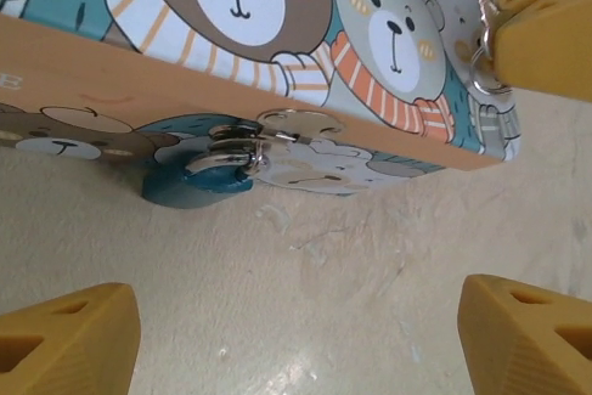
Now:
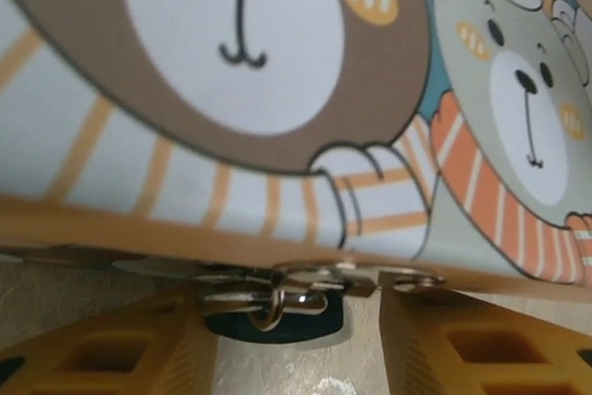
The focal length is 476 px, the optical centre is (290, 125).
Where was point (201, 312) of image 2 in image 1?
on the gripper
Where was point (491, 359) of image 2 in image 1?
on the gripper
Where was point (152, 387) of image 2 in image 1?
on the gripper
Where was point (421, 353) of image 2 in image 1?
on the gripper
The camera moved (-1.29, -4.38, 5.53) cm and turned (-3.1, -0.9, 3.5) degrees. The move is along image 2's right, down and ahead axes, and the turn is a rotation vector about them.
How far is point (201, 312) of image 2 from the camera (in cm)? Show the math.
Same point in image 1: it moves with the camera, so can't triangulate
Depth ≈ 8.0 cm
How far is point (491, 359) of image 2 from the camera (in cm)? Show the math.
Same point in image 1: it moves with the camera, so can't triangulate
Depth ≈ 7.2 cm
